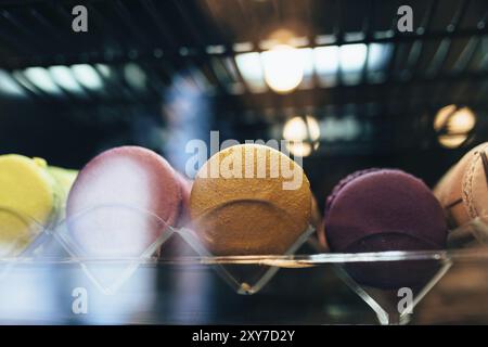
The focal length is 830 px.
camera depth of the macaron at column 385, row 225 - 0.30 m
3D dist the golden brown macaron at column 249, row 202 to the macaron at column 385, row 225 - 0.05 m
the pink macaron at column 124, row 202 vs point column 271, row 116 nearer camera - The pink macaron at column 124, row 202
the golden brown macaron at column 249, row 202 camera depth - 0.30 m
point column 383, row 283 distance from lens - 0.30 m
point column 349, row 216 depth value - 0.30 m
the pink macaron at column 124, row 202 distance from point column 271, row 116 - 0.16 m
